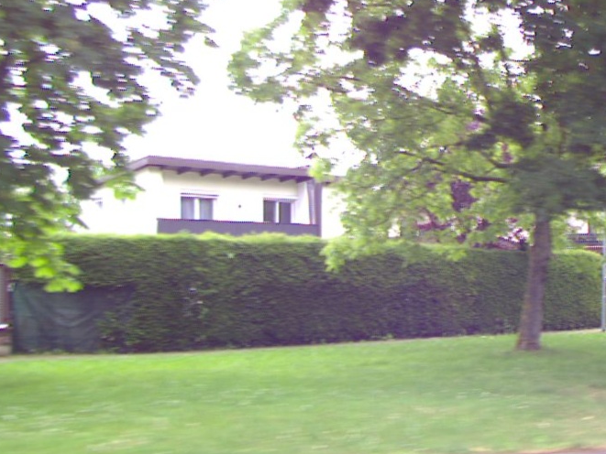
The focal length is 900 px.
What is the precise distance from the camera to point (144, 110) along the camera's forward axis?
13.9m

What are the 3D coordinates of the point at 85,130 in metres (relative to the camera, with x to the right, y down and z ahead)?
(-3.59, -1.55, 15.63)

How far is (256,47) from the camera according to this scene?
14977mm

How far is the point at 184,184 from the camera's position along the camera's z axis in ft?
123

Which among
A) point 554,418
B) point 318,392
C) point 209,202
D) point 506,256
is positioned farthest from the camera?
point 209,202

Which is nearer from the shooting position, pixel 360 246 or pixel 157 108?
pixel 157 108

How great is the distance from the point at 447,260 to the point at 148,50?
14.8 m

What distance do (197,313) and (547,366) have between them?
10.2m

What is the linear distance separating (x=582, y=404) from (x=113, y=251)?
13.7m

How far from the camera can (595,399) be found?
8.60 m

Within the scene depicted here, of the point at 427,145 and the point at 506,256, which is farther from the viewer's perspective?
the point at 506,256

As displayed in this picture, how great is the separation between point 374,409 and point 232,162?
2990 cm

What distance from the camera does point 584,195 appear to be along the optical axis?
9.98 m

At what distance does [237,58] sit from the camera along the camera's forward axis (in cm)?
1517

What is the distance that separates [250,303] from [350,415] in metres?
14.3

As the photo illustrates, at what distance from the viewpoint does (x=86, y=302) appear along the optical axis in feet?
65.8

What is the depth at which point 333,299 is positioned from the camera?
23.0 metres

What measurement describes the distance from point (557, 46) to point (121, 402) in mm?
5923

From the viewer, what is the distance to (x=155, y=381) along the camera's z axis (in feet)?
37.4

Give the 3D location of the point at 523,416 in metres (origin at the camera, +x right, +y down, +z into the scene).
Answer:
(1.91, 1.57, 7.58)

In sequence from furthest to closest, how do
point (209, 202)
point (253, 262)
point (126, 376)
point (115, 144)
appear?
point (209, 202) → point (253, 262) → point (115, 144) → point (126, 376)

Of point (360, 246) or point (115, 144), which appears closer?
point (115, 144)

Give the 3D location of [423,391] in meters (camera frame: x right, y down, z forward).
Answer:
(1.27, 1.66, 9.37)
